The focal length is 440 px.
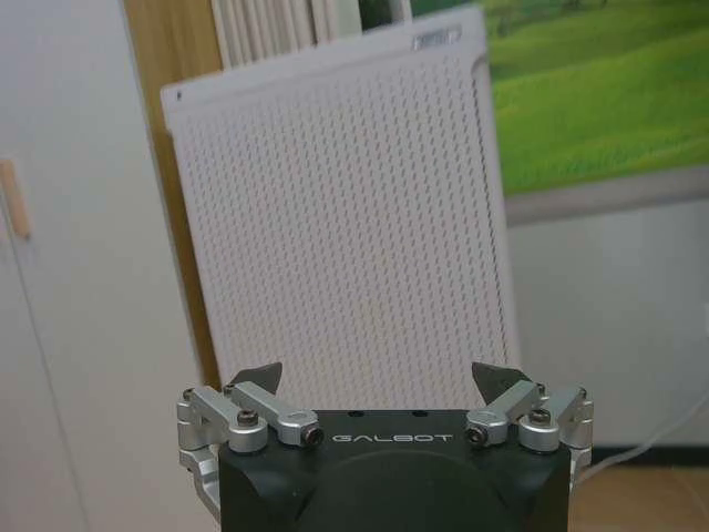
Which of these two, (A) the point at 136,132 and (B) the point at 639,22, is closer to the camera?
(A) the point at 136,132

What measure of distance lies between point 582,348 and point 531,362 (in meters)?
0.137

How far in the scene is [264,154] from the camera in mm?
730

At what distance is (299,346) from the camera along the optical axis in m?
0.776

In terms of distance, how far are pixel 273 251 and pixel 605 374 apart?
0.951 m

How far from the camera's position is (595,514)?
1026 mm

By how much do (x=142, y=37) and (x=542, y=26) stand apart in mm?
902

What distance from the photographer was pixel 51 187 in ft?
2.918

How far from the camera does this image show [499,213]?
663mm

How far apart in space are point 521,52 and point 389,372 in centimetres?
86.2

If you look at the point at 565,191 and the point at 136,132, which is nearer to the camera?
the point at 136,132

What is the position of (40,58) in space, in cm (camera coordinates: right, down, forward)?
(-61.9, -42.2, 84.2)

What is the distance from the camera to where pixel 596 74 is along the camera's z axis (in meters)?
1.037

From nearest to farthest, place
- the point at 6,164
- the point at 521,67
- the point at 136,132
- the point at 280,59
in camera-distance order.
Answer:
the point at 280,59 → the point at 136,132 → the point at 6,164 → the point at 521,67

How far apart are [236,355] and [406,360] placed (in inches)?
12.52

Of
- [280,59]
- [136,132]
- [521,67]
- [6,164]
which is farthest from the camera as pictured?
[521,67]

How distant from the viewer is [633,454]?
1.155 meters

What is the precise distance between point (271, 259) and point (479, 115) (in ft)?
1.336

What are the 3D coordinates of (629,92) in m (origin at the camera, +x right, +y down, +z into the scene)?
(0.649, -0.431, 1.026)

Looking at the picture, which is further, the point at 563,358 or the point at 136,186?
the point at 563,358

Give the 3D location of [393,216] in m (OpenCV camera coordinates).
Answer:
(0.059, -0.091, 0.694)

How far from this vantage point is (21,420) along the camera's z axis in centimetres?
102.8

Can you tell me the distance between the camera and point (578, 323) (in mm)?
1149
